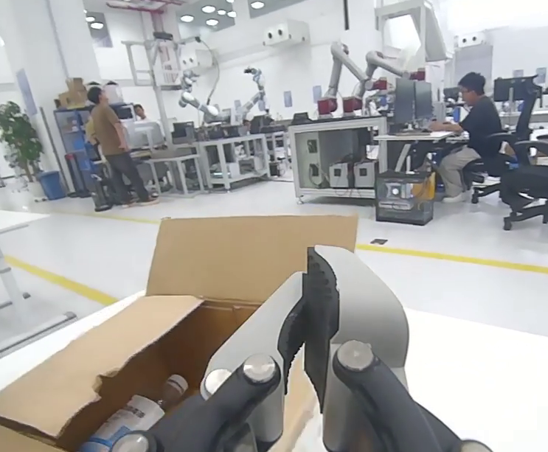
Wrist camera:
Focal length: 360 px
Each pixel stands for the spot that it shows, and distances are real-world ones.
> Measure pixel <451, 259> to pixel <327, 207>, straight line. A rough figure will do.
181 centimeters.
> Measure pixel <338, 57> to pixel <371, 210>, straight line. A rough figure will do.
156 centimeters.
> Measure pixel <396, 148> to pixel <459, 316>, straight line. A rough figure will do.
217 centimeters.
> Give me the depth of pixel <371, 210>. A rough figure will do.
356 centimeters.
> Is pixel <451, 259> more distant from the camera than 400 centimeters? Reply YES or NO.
NO.
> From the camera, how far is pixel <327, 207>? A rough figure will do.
389 centimeters.
